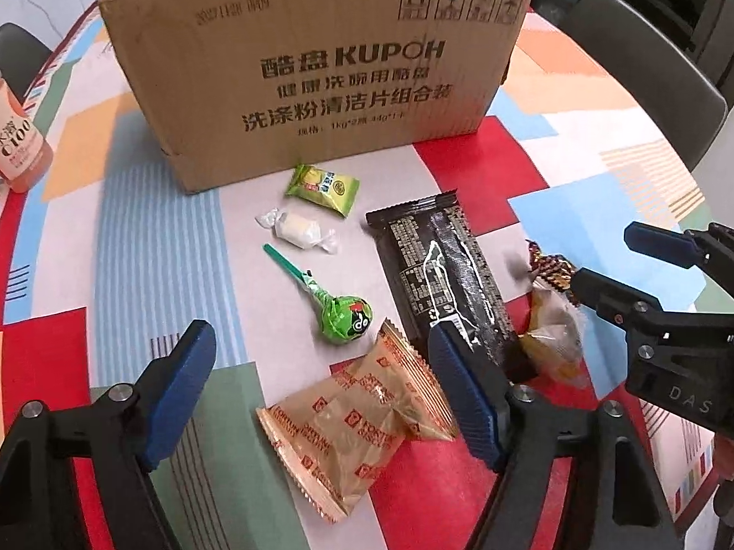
Jaw opening for the green cracker packet at (332, 190) in cm?
Roughly 2.2 cm
How big is the green cracker packet at (332, 190) along its longest side in cm?
Roughly 4.3 cm
What is the depth value of the tan biscuit packet at (336, 432) in cm?
Roughly 12.2 cm
Which is farther out, the cardboard box or the green cracker packet at (332, 190)?
The green cracker packet
